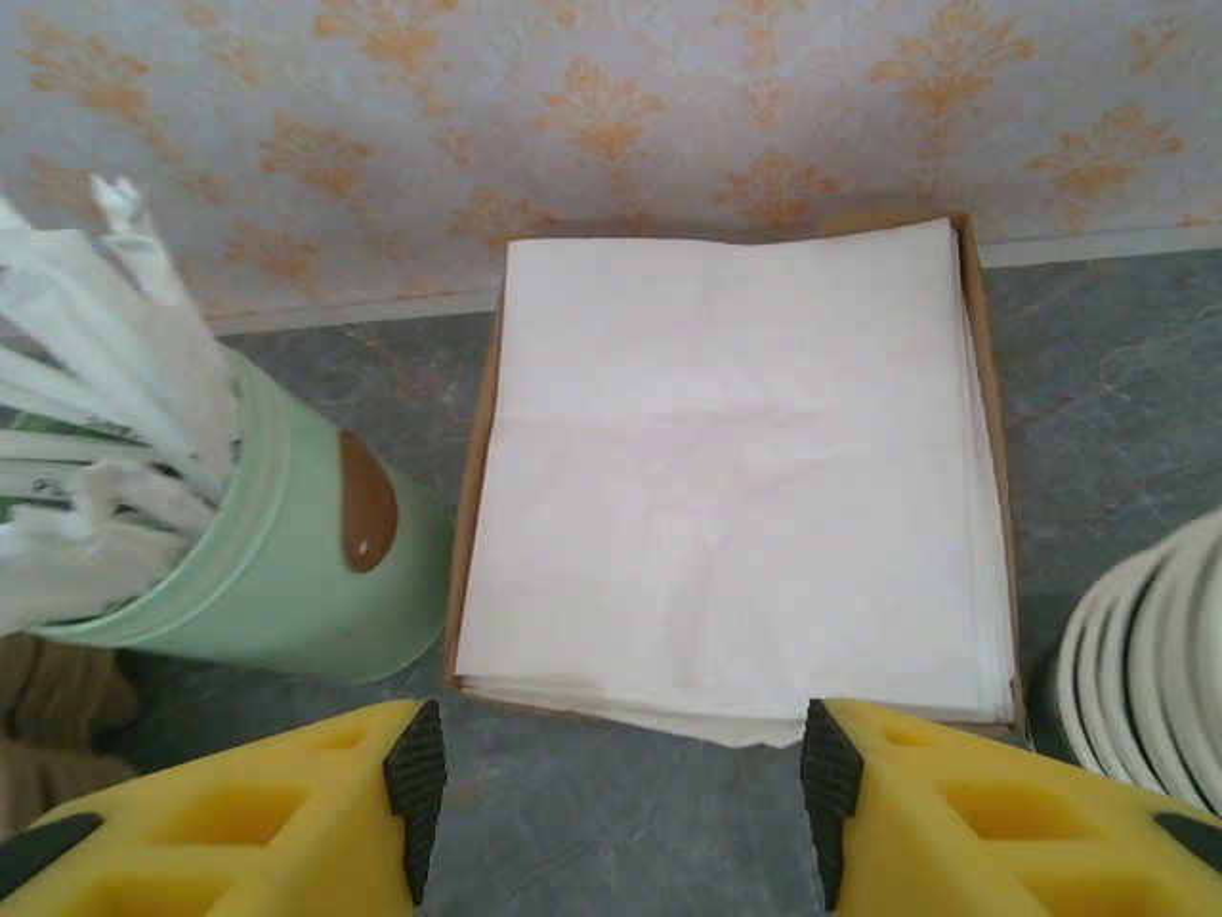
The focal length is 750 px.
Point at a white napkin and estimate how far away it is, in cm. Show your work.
Position in the image: (739, 516)
Endpoints: (481, 501), (992, 475)
Size in pixels = √((992 − 481)² + (501 − 475)²) = 512 px
Physical size ≈ 20.4 cm
Distance = focal length × physical size / size in pixels = 750 × 20.4 / 512 = 29.9 cm
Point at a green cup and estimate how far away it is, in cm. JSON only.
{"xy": [316, 574], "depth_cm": 26.7}
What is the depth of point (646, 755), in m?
0.314
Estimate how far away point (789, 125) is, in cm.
32.5
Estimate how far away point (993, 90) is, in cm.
30.3
